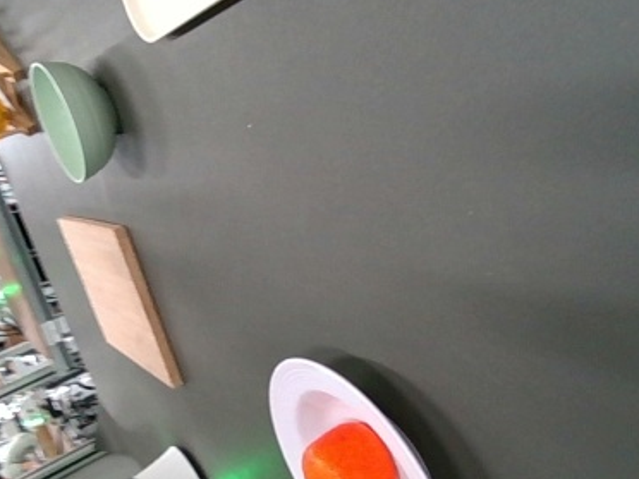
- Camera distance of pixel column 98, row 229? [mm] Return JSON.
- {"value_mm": 906}
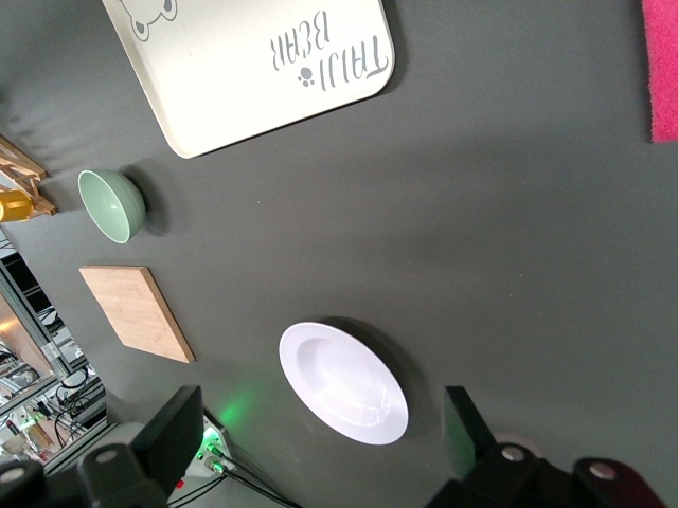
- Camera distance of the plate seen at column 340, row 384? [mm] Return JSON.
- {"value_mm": 630}
